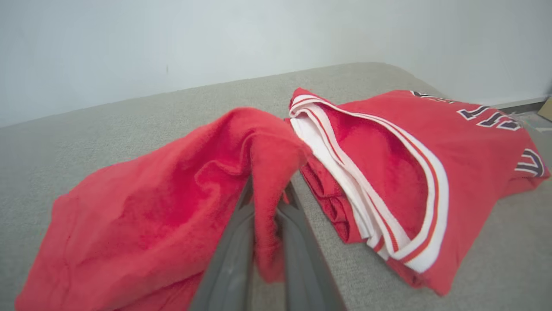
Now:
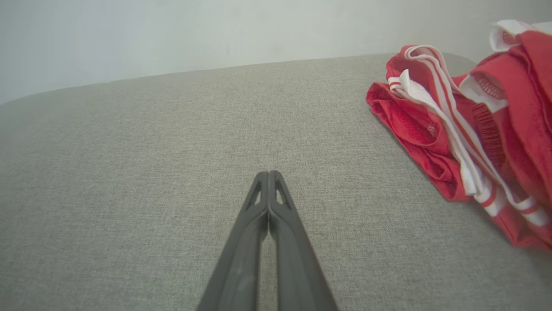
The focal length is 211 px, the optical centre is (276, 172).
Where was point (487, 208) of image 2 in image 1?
[379, 252]
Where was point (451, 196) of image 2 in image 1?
[346, 238]
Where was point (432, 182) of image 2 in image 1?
[331, 222]
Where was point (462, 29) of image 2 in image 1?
[394, 34]
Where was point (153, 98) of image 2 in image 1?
[70, 143]
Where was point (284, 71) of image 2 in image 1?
[212, 99]
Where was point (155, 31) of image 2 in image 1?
[83, 59]
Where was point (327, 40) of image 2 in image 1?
[266, 55]
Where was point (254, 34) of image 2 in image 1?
[191, 55]
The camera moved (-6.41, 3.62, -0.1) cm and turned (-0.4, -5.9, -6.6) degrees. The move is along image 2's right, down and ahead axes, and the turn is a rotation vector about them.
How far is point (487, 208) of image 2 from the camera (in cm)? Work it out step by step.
Match in image 1: (379, 252)
Lens distortion: too large to triangulate
Estimated depth ≈ 13.2 cm
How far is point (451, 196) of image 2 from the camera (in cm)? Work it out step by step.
Match in image 1: (346, 238)
Lens distortion: small
Without the rotation = (346, 238) rotated by (0.4, 5.9, 6.6) degrees = (362, 248)
Disparity in x = 362 − 451 = -89 px
Pixels from centre = 362 − 276 = 86 px
Depth = (focal length × move right − pixels from centre × move ahead) ÷ disparity = (211 × (-6.41) − 86 × (-0.1)) ÷ (-89) = (-1352.51 − (-8.6)) ÷ (-89) = -1343.91 ÷ (-89) = 15.1 cm
